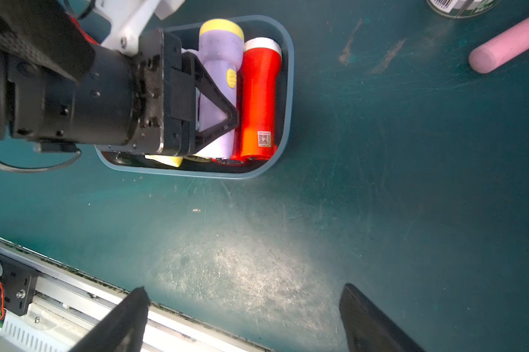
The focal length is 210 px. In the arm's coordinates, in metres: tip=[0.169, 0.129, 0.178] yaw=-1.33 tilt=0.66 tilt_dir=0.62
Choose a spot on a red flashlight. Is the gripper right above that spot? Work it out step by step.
Red flashlight: at (257, 99)
Going straight down, the gripper lands at: (278, 247)
Gap right in the picture ≈ -0.012 m
Gap up in the picture ≈ 0.150 m
Picture right, in the arm's axes = (cos(yaw), sin(yaw)) = (cos(-1.33), sin(-1.33)) = (0.238, -0.971)
Picture up, in the arm's axes = (-sin(yaw), cos(yaw)) = (0.971, 0.238)
Move = gap right × picture right + gap up × picture up = -0.012 × (0.238, -0.971) + 0.150 × (0.971, 0.238) = (0.143, 0.047) m
Goal = tip + move = (0.169, 0.129) + (0.143, 0.047) = (0.312, 0.176) m
Length of the move = √(0.143² + 0.047²) = 0.151 m
Lined up (within 0.02 m)? 0.151 ≥ 0.02, so no
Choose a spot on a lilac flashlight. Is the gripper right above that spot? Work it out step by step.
Lilac flashlight: at (219, 66)
Going straight down, the gripper lands at: (278, 247)
Gap right in the picture ≈ -0.044 m
Gap up in the picture ≈ 0.173 m
Picture right, in the arm's axes = (cos(yaw), sin(yaw)) = (cos(-1.33), sin(-1.33)) = (0.238, -0.971)
Picture up, in the arm's axes = (-sin(yaw), cos(yaw)) = (0.971, 0.238)
Move = gap right × picture right + gap up × picture up = -0.044 × (0.238, -0.971) + 0.173 × (0.971, 0.238) = (0.158, 0.084) m
Goal = tip + move = (0.169, 0.129) + (0.158, 0.084) = (0.327, 0.213) m
Length of the move = √(0.158² + 0.084²) = 0.179 m
Lined up (within 0.02 m)? 0.179 ≥ 0.02, so no
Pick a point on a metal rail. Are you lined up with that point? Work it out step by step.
Metal rail: at (64, 280)
Going straight down, the gripper lands at: (278, 247)
Gap right in the picture ≈ -0.336 m
Gap up in the picture ≈ -0.062 m
Picture right, in the arm's axes = (cos(yaw), sin(yaw)) = (cos(-1.33), sin(-1.33)) = (0.238, -0.971)
Picture up, in the arm's axes = (-sin(yaw), cos(yaw)) = (0.971, 0.238)
Move = gap right × picture right + gap up × picture up = -0.336 × (0.238, -0.971) + (-0.062) × (0.971, 0.238) = (-0.140, 0.311) m
Goal = tip + move = (0.169, 0.129) + (-0.140, 0.311) = (0.029, 0.440) m
Length of the move = √((-0.140)² + 0.311²) = 0.341 m
Lined up (within 0.02 m)? 0.341 ≥ 0.02, so no
